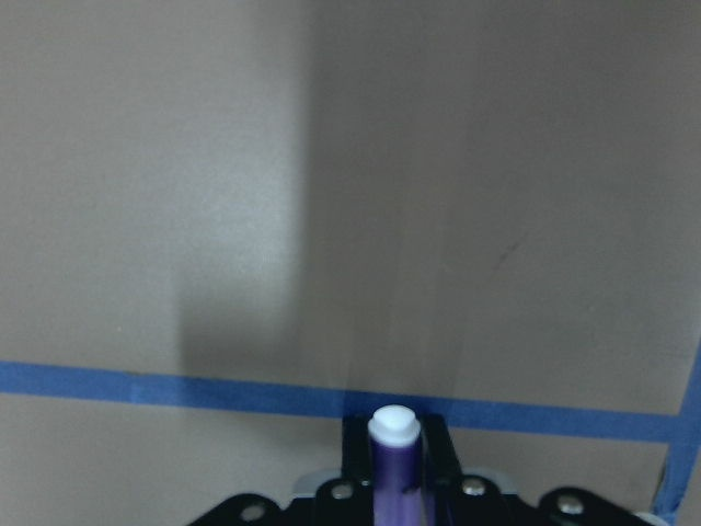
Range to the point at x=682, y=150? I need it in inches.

about 5 inches

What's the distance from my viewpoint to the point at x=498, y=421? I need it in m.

about 0.16 meters

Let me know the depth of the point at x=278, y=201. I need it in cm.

about 14 centimeters

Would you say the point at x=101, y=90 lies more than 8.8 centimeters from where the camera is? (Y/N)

Y

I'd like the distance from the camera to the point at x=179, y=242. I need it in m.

about 0.14 meters

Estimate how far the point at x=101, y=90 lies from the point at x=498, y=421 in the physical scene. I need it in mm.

about 144 millimeters

